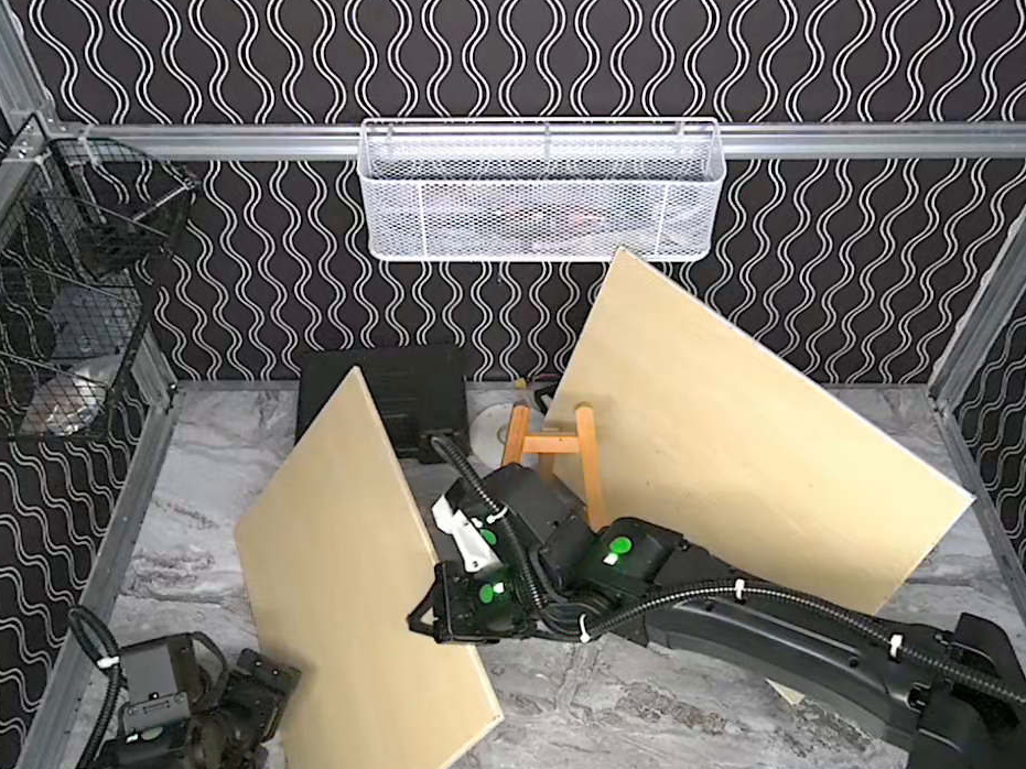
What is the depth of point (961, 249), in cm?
109.1
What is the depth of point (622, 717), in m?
0.91
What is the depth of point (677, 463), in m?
0.92
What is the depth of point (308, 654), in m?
0.90
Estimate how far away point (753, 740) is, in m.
0.90
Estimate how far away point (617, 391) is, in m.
0.96
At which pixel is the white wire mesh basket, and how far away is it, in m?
(496, 187), 0.612 m
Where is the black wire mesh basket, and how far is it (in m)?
(50, 320), 0.928 m
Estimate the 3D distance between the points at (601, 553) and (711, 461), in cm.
34.3
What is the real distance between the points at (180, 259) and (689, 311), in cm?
68.8
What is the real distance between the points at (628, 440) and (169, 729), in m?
0.56
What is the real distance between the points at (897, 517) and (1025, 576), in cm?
49.8
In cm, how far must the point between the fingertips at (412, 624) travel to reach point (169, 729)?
22.7
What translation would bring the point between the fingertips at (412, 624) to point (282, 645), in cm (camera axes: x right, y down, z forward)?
-17.0, 5.5, 17.2
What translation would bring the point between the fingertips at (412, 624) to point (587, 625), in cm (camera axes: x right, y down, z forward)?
14.6, -3.5, -19.8
